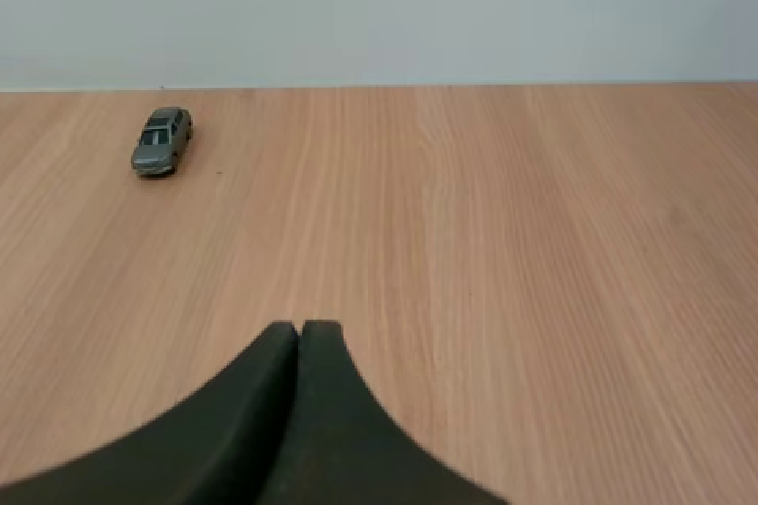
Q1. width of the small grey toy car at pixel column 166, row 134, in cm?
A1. 2.7 cm

